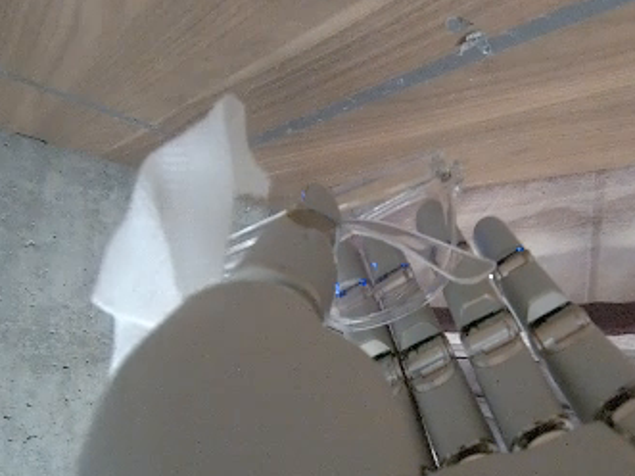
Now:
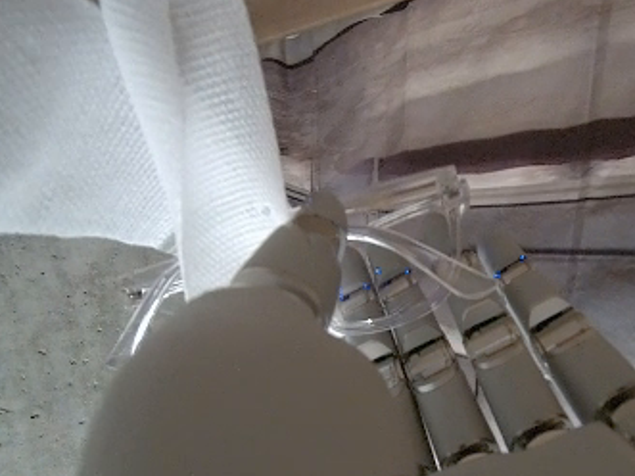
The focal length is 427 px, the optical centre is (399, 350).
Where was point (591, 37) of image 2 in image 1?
[587, 239]
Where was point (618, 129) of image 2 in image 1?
[613, 312]
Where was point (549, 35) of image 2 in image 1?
[552, 234]
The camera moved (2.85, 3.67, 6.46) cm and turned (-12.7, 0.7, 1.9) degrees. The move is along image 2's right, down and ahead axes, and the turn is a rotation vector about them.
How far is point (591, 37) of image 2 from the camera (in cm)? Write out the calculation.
Match in image 1: (587, 239)
Lens distortion: small, but non-square pixels can throw off triangulation
Depth by eye ~ 40.8 cm
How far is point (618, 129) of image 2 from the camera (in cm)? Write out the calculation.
Match in image 1: (613, 312)
Lens distortion: small, but non-square pixels can throw off triangulation
Depth by eye ~ 40.1 cm
